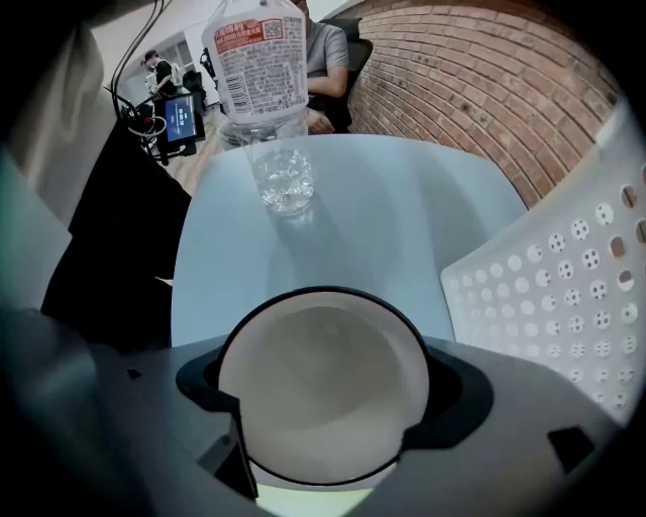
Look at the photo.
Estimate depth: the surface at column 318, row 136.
235 mm.
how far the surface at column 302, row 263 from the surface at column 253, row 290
61 mm.
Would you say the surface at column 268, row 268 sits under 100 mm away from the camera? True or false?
False.
